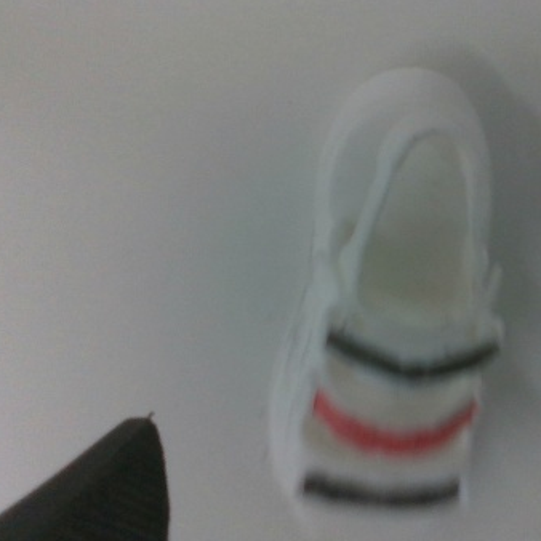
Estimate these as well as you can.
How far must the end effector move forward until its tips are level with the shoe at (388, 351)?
0.047 m
